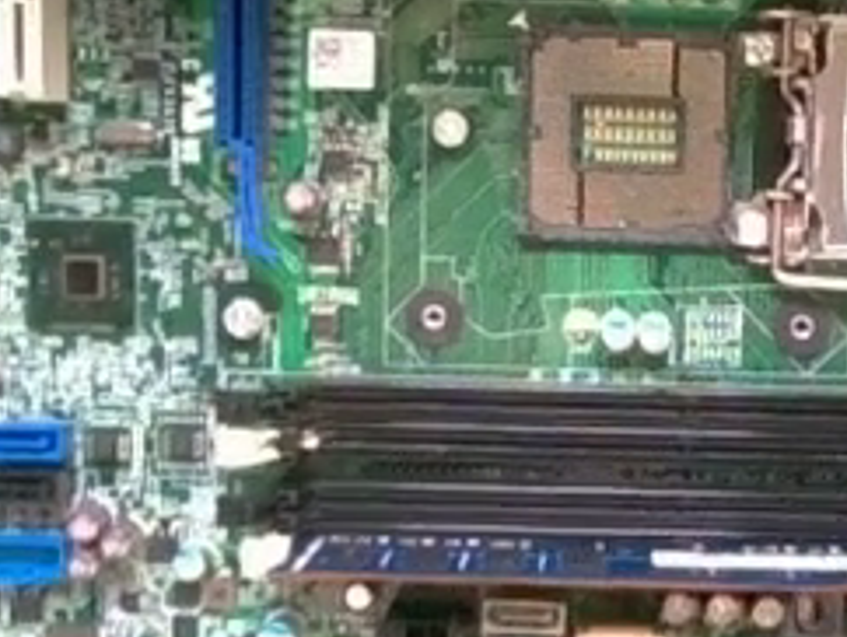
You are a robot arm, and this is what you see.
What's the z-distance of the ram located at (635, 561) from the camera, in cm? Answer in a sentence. The z-distance from the camera to the ram located at (635, 561) is 27 cm.
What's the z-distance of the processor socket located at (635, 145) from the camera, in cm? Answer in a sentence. The z-distance from the camera to the processor socket located at (635, 145) is 28 cm.
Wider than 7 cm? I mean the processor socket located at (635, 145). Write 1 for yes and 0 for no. 0
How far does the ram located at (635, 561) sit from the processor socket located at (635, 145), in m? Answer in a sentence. The distance from the processor socket located at (635, 145) to the ram located at (635, 561) is 0.08 m.
